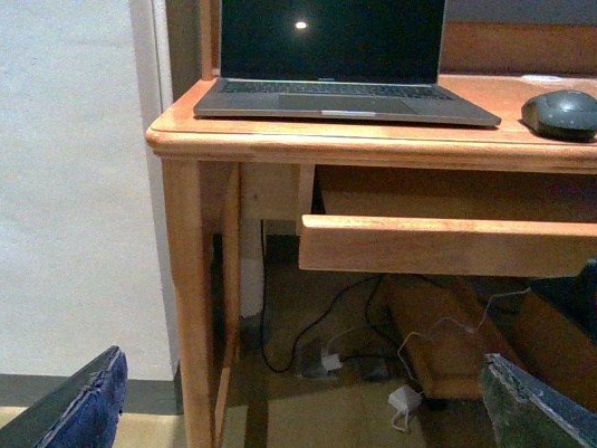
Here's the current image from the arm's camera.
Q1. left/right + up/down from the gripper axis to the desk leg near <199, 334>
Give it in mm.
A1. Left: 85mm and down: 261mm.

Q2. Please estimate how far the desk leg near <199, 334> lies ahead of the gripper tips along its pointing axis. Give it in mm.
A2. About 351mm.

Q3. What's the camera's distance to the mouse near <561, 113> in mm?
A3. About 407mm.

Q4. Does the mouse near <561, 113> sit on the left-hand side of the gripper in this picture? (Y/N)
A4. N.

